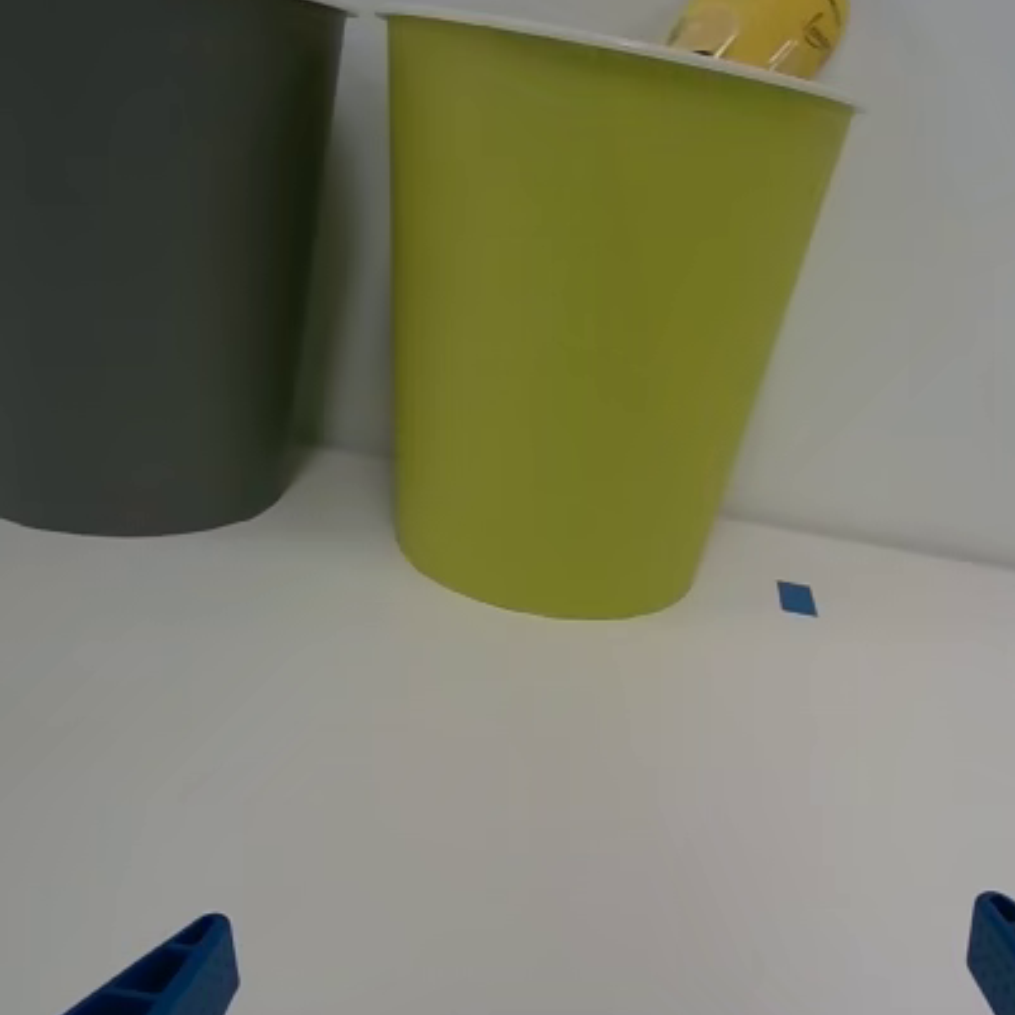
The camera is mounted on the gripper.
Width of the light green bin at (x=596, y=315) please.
around 16.7 centimetres

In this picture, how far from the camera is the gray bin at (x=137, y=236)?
around 38.8 centimetres

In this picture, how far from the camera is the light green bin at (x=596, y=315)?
around 38.5 centimetres

